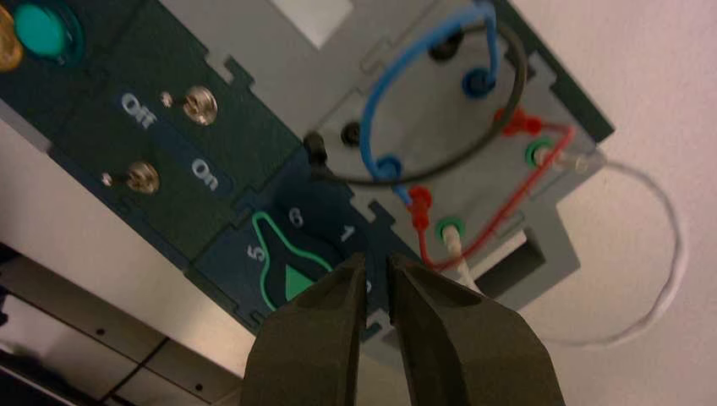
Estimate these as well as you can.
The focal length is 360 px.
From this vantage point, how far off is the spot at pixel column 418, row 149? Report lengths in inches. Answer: 7.0in
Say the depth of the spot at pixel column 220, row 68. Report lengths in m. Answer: 0.175m
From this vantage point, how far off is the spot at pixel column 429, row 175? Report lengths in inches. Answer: 7.0in
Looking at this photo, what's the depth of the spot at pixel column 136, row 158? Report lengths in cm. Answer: 19.3cm
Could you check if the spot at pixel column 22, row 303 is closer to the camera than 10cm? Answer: no
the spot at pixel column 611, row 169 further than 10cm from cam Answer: yes
